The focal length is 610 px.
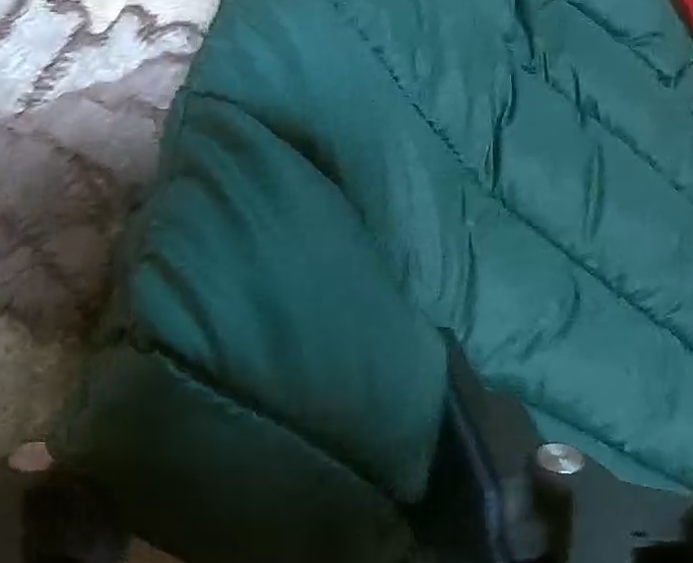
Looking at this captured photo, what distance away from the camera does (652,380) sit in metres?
0.147

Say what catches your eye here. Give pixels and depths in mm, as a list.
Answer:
- dark green quilted puffer jacket (479, 145): 139 mm

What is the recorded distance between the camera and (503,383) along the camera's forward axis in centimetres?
13.5

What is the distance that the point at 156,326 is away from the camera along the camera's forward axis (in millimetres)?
92

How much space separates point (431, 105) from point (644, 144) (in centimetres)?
7.8

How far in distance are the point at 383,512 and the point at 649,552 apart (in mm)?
45

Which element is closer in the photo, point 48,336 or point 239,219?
point 239,219

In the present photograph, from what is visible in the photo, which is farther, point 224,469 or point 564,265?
point 564,265

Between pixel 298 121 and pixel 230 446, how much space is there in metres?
0.061

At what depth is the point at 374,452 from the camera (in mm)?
100

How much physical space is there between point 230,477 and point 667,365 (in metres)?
0.122

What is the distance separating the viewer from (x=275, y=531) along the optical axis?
9.3 centimetres

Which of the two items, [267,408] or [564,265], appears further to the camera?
[564,265]

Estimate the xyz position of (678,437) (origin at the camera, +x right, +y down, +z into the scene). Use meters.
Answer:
(0.092, 0.046, 0.148)

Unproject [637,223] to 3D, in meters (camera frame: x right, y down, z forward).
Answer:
(0.080, -0.014, 0.153)

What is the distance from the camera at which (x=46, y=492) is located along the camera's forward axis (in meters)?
0.074

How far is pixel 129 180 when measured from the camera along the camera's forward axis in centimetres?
15.8

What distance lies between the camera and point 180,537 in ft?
0.295
